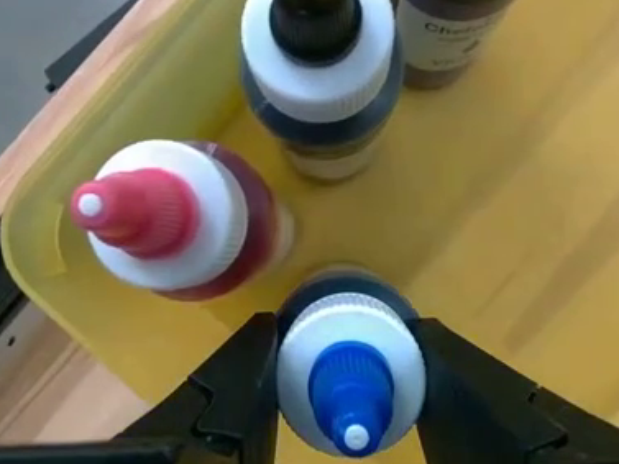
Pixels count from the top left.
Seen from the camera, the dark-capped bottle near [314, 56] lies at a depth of 88 mm.
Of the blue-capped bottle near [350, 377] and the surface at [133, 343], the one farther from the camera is the surface at [133, 343].
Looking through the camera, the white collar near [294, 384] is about 89 mm away.
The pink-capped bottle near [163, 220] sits 82 mm from the camera.
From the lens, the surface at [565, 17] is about 184 mm away.
